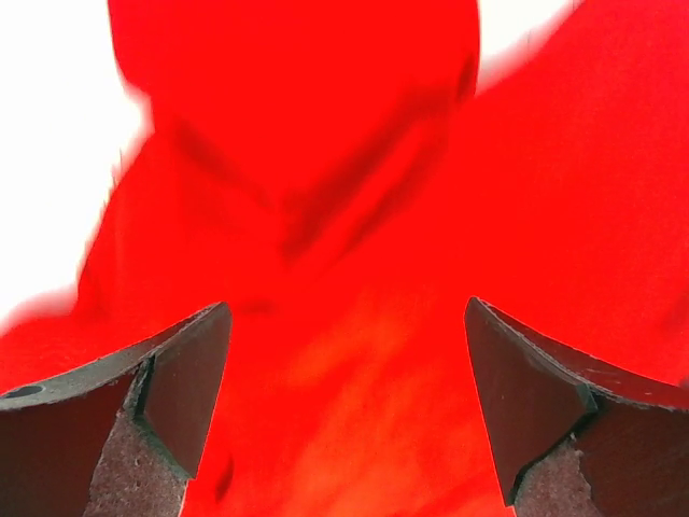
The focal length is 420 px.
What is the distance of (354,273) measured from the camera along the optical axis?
240 mm

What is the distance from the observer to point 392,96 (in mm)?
214

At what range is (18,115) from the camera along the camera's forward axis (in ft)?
0.57

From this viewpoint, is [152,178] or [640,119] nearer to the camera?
[152,178]

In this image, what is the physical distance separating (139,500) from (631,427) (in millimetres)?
92

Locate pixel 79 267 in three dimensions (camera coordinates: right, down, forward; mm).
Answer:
(-127, 3, 196)

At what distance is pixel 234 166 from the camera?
0.666 feet

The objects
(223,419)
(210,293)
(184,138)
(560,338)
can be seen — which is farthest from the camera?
(560,338)

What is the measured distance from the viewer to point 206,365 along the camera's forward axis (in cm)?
12.4

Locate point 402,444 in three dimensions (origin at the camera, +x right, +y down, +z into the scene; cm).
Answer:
(3.5, 12.6, 28.7)

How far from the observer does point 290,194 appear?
0.21 m

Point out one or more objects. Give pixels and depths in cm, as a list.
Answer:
- creased red cloth (323, 194): 22.0 cm

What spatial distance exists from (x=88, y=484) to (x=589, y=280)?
1.003ft

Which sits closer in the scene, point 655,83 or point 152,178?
point 152,178

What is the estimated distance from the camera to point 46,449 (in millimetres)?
60

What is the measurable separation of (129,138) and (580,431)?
0.20 metres

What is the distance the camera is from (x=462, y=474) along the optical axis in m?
0.31

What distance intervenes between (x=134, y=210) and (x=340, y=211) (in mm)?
101
